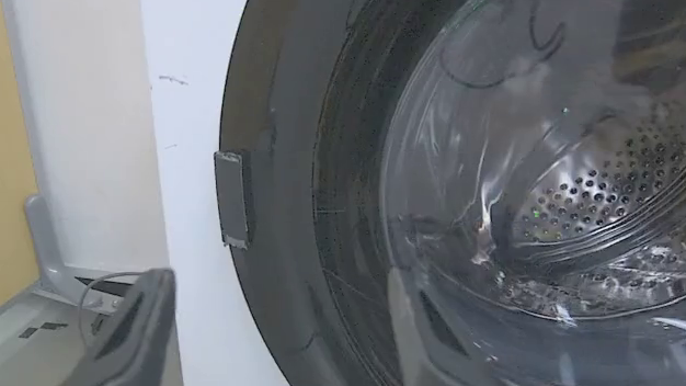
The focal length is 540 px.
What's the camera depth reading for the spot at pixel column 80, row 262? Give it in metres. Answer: 1.056
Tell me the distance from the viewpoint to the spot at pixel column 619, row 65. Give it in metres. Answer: 0.346
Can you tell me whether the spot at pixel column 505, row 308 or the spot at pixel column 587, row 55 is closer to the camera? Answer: spot at pixel column 587, row 55
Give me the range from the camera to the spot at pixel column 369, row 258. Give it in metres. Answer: 0.362
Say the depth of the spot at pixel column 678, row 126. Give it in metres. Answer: 0.359
